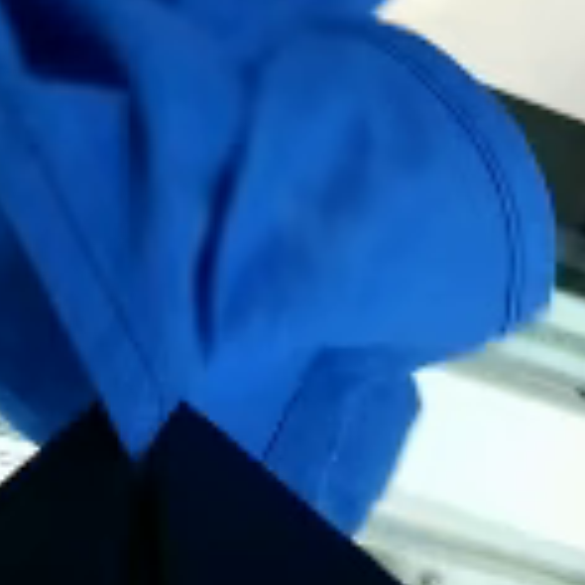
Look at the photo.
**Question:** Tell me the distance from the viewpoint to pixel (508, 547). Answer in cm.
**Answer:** 52.5 centimetres.

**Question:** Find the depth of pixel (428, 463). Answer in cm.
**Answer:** About 49.5 centimetres from the camera.

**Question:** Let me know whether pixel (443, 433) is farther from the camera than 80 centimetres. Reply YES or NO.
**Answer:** NO.

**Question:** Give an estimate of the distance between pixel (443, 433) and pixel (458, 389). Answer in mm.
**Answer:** About 22 millimetres.

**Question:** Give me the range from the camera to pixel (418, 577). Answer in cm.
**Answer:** It's 51.5 centimetres away.

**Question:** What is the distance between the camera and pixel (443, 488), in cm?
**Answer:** Somewhere near 50.2 centimetres.

